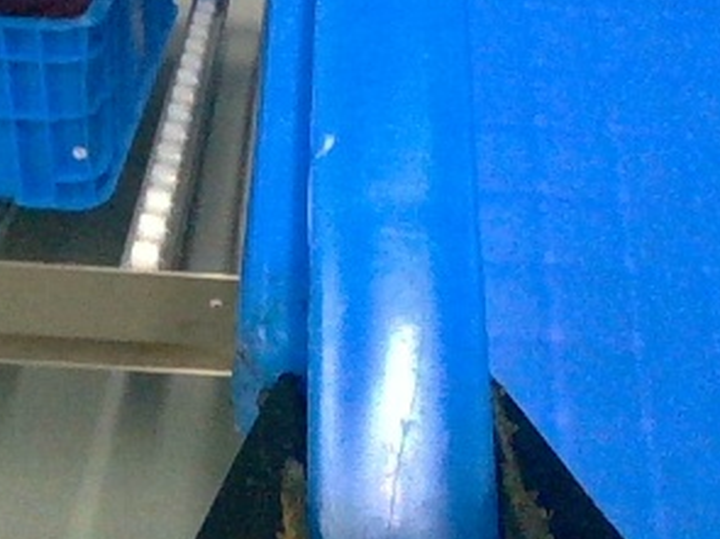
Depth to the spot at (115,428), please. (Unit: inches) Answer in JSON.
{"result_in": 40.4}
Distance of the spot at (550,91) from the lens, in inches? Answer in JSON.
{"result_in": 11.2}
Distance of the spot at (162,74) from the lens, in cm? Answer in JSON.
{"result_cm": 103.2}
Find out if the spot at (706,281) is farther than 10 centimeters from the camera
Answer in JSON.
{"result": true}
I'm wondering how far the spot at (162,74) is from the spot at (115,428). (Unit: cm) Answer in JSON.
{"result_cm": 37.7}
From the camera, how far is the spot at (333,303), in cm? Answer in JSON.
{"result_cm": 8.6}
